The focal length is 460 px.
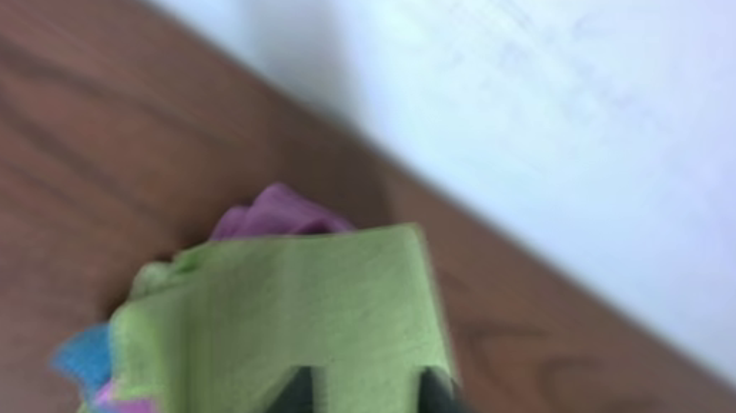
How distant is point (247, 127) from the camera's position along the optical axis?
1.125ft

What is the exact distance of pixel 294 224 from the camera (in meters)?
0.31

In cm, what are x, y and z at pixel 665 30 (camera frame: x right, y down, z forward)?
(17.9, -10.6, 28.4)

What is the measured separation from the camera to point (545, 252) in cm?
47.9

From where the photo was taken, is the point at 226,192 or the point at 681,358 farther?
the point at 681,358

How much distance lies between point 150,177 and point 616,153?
0.34 meters

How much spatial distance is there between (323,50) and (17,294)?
25.8 centimetres

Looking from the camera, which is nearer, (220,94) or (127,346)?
(127,346)

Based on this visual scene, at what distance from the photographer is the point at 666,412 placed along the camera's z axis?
0.51 meters

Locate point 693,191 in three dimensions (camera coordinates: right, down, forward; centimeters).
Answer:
(26.3, -1.2, 37.6)

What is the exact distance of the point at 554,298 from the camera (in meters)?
0.47

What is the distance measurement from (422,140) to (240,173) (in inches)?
6.44

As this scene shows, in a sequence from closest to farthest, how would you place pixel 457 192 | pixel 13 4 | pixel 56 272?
pixel 56 272 → pixel 13 4 → pixel 457 192

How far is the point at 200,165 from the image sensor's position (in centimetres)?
31.5

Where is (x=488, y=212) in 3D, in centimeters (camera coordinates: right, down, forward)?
(11.7, 0.6, 45.1)

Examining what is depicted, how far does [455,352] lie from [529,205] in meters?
0.16

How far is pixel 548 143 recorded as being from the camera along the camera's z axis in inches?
14.87

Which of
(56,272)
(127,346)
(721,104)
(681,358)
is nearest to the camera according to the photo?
(127,346)

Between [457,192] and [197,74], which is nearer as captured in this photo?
[197,74]

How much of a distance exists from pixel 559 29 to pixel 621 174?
148 mm

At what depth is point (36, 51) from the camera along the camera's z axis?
0.921 feet

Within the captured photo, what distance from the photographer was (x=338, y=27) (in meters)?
0.34

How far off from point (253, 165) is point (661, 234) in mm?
368
